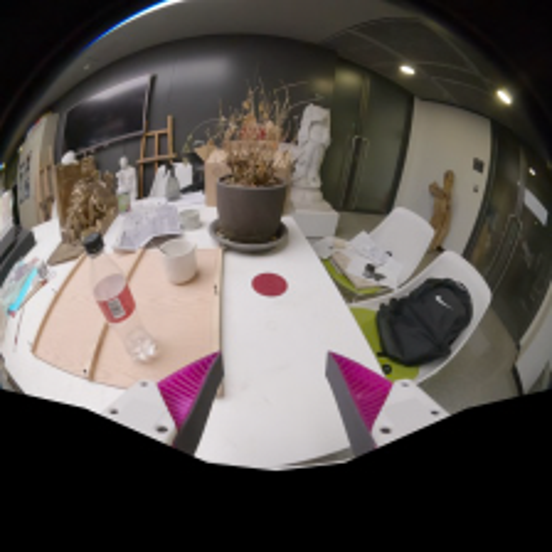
(1) I'd like the distance from the camera to the surface at x=316, y=119. Measure in m. Tell me briefly.
Solution: Close to 1.77 m.
(2) Going by depth from the camera, is the surface at x=328, y=235 the nearer one relative to the tan board at x=183, y=321?
Solution: No.
(3) Is the surface at x=380, y=112 more than 1 m from where the picture was taken?
Solution: Yes.
